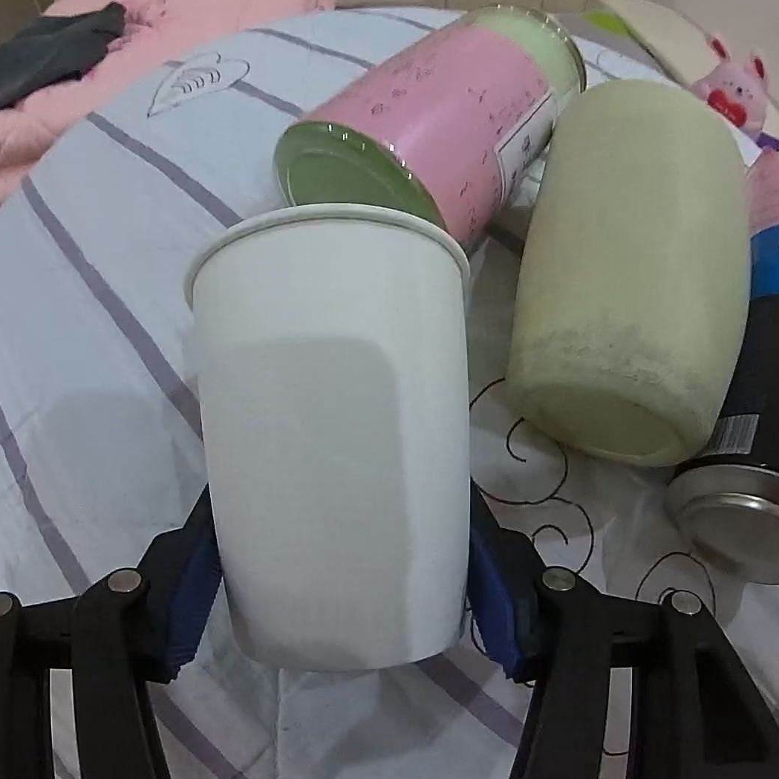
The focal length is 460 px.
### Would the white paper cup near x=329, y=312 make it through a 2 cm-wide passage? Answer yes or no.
No.

